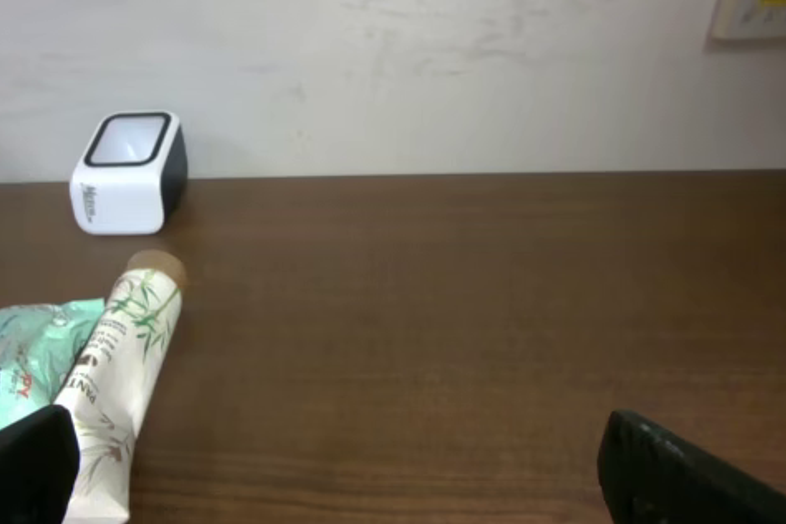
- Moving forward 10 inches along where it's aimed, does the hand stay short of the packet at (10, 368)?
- no
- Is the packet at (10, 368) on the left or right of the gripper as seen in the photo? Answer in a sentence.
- That's left.
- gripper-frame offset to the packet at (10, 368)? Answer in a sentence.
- You'd move 7.2 inches to the left, 4.7 inches down and 6.7 inches forward.
